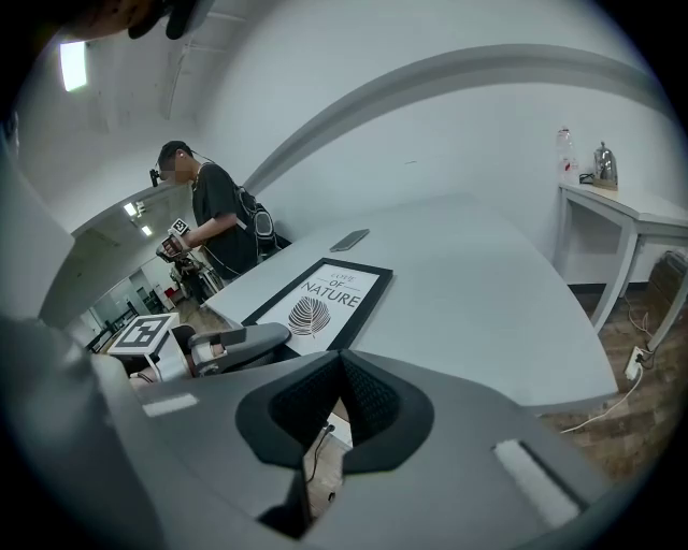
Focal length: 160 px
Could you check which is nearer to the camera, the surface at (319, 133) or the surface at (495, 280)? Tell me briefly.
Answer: The surface at (495, 280) is the nearer one.
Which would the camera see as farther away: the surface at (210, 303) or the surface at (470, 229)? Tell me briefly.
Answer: Probably the surface at (210, 303).
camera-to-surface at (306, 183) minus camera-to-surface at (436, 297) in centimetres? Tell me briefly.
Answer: Looks like 108.2 cm.
